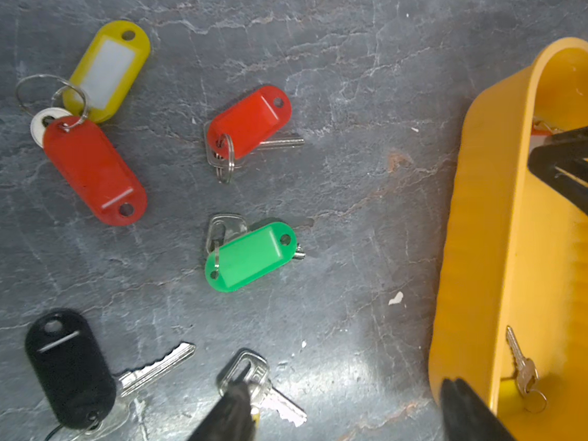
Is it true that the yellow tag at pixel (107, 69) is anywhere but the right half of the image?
yes
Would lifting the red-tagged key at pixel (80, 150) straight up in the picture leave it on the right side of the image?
no
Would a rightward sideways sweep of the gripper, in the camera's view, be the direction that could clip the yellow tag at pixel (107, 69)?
no
